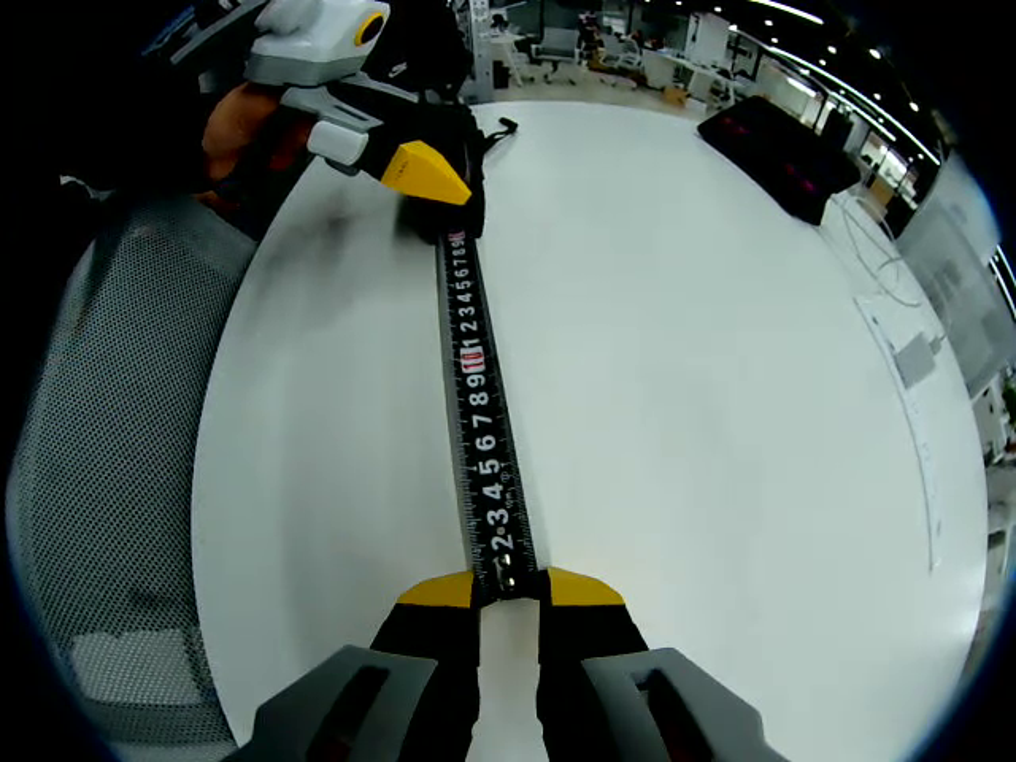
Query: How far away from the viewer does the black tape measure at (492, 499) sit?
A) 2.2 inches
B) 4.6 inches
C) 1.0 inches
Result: B) 4.6 inches
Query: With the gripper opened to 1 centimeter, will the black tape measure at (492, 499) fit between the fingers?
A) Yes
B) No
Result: B) No
